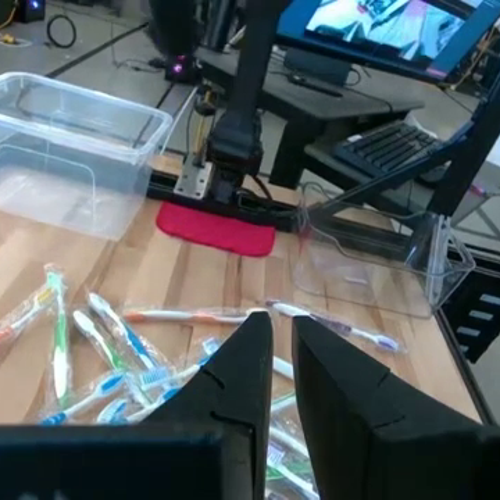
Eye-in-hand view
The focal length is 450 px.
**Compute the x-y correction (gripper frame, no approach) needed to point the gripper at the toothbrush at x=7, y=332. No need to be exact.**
25 cm to the left, 18 cm down

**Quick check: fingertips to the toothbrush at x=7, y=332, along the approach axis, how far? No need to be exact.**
approximately 30 cm

